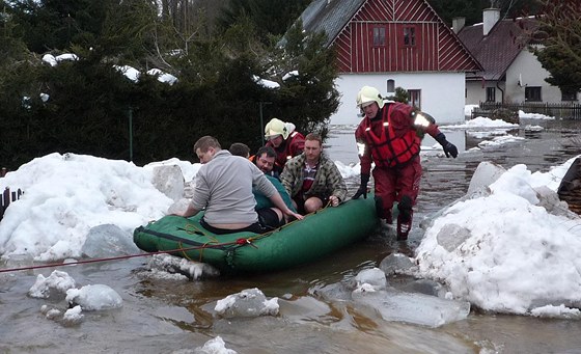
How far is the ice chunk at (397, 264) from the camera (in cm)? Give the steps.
Opposite edges: (378, 267), (412, 258)
Physical size ≈ 34.2 cm
Apparent size = √((412 - 378)² + (267 - 258)²) = 35 px
Focal length ≈ 790 px
Distance = focal length × physical size / apparent size = 790 × 34.2 / 35 = 771.9 cm
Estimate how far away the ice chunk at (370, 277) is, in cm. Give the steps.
Opposite edges: (354, 277), (386, 277)
Physical size ≈ 28.8 cm
Apparent size = 386 - 354 = 32 px
Distance = focal length × physical size / apparent size = 790 × 28.8 / 32 = 711.0 cm
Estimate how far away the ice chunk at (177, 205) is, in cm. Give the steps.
Opposite edges: (167, 213), (189, 199)
Physical size ≈ 31.9 cm
Apparent size = √((189 - 167)² + (213 - 199)²) = 26 px
Distance = focal length × physical size / apparent size = 790 × 31.9 / 26 = 969.3 cm
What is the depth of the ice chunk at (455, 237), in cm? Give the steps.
Opposite edges: (443, 248), (466, 227)
Physical size ≈ 29.0 cm
Apparent size = √((466 - 443)² + (248 - 227)²) = 31 px
Distance = focal length × physical size / apparent size = 790 × 29.0 / 31 = 739.0 cm
